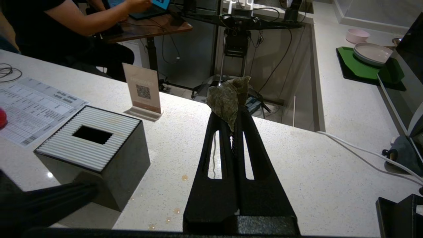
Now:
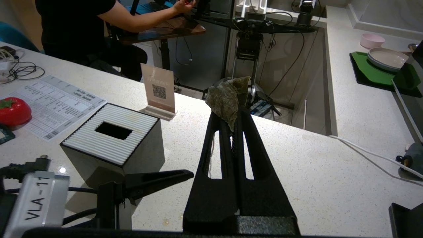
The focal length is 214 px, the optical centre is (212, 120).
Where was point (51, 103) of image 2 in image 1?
[28, 107]
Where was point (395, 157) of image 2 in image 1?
[381, 151]
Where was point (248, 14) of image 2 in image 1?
[235, 10]
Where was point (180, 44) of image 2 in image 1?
[167, 42]
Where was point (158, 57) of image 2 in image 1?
[145, 56]
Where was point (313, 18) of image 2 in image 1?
[300, 14]
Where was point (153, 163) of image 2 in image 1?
[137, 166]
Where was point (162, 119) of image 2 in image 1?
[146, 121]
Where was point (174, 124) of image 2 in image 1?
[160, 125]
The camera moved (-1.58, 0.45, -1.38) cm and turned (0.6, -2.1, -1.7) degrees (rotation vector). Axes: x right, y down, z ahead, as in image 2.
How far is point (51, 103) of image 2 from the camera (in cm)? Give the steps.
Match in image 1: (28, 107)
Lens distortion: small
Without the rotation = (28, 107) rotated by (-0.6, 2.1, 1.7) degrees = (42, 104)
Disparity in x = 42 - 51 = -9 px, too small to triangulate
Depth by eye ≈ 68.0 cm
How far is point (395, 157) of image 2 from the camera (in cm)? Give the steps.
Match in image 1: (381, 151)
Lens distortion: small
Without the rotation = (381, 151) rotated by (-0.6, 2.1, 1.7) degrees = (393, 160)
Disparity in y = 160 - 157 = 3 px, too small to triangulate
Depth by eye ≈ 57.9 cm
